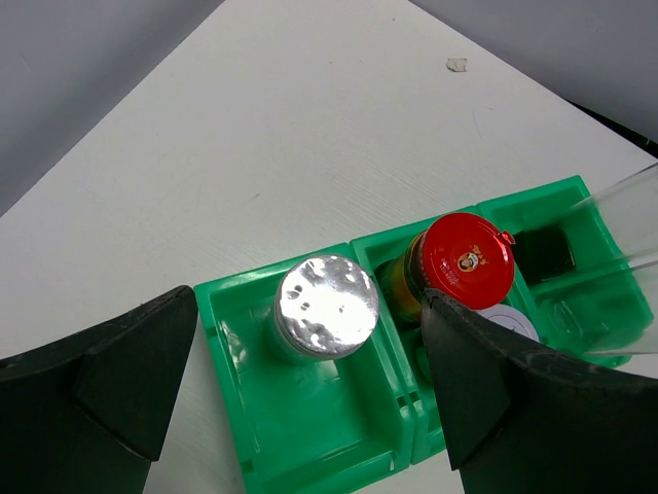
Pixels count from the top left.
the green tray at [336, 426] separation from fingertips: 23 centimetres
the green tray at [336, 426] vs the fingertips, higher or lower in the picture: lower
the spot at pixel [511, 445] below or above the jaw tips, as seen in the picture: below
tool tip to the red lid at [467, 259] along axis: 8 centimetres
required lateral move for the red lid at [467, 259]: right
